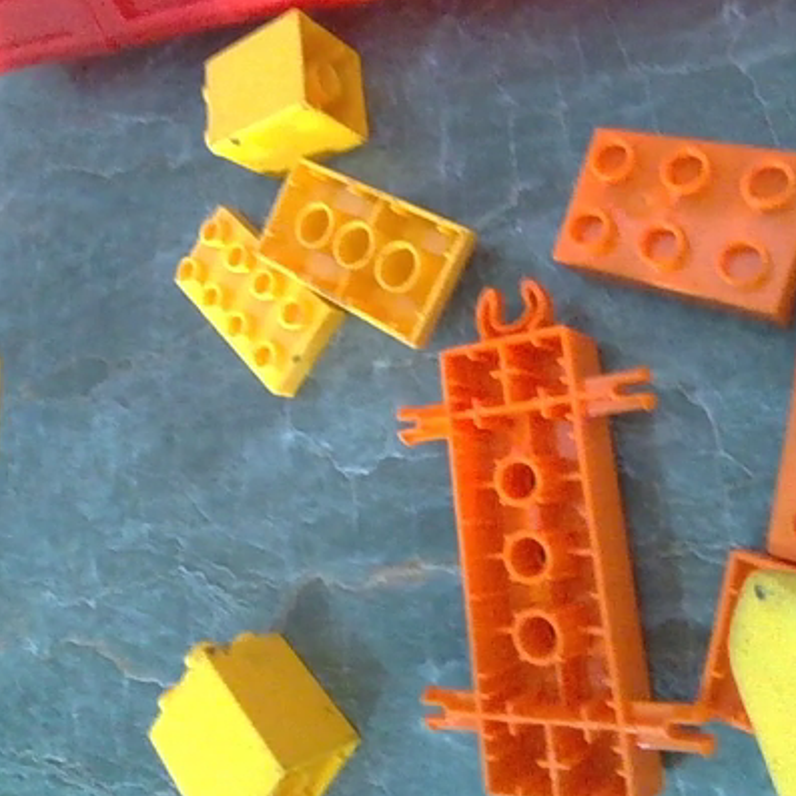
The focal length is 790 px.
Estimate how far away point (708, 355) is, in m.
0.172
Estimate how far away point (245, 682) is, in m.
0.201
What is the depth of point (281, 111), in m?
0.224
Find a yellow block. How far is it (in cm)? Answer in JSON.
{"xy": [253, 722], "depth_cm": 19.2}
